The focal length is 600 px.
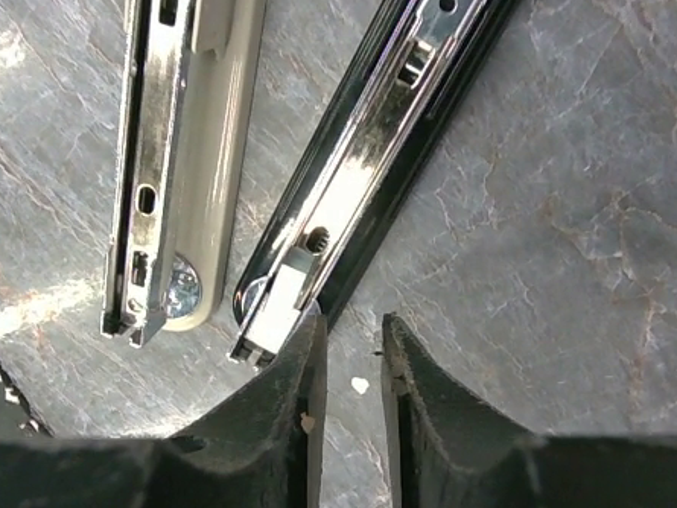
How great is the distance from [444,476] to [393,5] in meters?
0.130

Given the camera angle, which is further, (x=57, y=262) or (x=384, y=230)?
(x=57, y=262)

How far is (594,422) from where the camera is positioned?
0.207 meters

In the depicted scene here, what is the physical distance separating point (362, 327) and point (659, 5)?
0.133 meters

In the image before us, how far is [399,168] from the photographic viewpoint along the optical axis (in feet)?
0.541

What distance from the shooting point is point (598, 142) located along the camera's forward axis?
0.551 ft

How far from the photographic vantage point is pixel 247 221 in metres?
0.205

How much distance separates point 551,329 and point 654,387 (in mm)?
41

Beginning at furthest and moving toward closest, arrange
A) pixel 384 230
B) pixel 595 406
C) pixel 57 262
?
pixel 57 262
pixel 595 406
pixel 384 230

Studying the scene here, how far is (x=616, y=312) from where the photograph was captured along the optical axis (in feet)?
0.617

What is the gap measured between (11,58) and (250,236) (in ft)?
0.320

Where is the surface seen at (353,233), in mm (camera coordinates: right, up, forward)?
(5, 6, 171)

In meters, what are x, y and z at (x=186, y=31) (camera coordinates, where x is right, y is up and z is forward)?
(-0.039, 0.057, 0.152)

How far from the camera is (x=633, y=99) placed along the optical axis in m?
0.161

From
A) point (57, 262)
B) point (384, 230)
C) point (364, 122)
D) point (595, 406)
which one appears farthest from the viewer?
point (57, 262)

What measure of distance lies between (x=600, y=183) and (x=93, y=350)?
201mm

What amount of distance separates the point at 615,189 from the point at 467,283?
54mm

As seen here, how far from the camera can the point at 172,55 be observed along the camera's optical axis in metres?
0.158

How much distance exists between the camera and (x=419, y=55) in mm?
144

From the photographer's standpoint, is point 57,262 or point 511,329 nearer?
point 511,329

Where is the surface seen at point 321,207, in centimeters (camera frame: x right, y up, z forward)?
(-0.5, 1.3, 16.7)

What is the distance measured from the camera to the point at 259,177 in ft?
0.646
